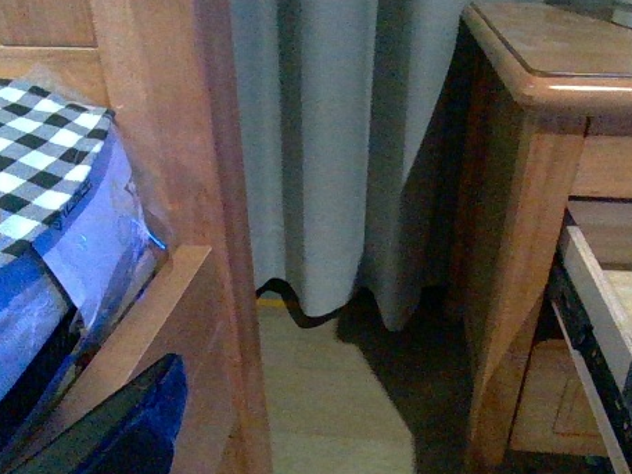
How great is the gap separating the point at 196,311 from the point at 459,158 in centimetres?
54.5

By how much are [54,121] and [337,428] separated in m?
0.56

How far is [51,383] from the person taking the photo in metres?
0.25

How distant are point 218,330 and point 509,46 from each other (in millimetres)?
313

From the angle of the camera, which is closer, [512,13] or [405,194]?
[512,13]

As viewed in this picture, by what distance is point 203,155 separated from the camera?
0.34 m

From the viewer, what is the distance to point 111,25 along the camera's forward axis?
308 millimetres

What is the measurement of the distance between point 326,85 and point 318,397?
42.9cm

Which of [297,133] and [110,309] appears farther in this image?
[297,133]

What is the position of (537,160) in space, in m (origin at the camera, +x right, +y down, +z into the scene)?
(0.160, -0.056, 0.394)

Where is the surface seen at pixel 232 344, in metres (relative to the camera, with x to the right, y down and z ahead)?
(-0.064, 0.082, 0.426)

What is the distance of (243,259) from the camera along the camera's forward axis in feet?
1.43

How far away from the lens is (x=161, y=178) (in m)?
0.35

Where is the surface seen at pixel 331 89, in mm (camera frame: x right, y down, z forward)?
(22, -191, 728)

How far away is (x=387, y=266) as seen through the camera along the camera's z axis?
0.85 metres

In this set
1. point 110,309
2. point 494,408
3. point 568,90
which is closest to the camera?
point 110,309

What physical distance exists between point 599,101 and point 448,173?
1.475ft

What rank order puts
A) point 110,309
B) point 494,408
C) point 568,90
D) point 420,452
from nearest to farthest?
1. point 110,309
2. point 568,90
3. point 494,408
4. point 420,452

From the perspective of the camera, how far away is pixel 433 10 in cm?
64.9

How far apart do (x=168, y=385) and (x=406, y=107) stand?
66.3cm

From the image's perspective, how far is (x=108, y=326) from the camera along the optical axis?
28.8 centimetres

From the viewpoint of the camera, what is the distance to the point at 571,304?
39.0 centimetres

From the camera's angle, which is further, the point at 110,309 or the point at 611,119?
the point at 611,119
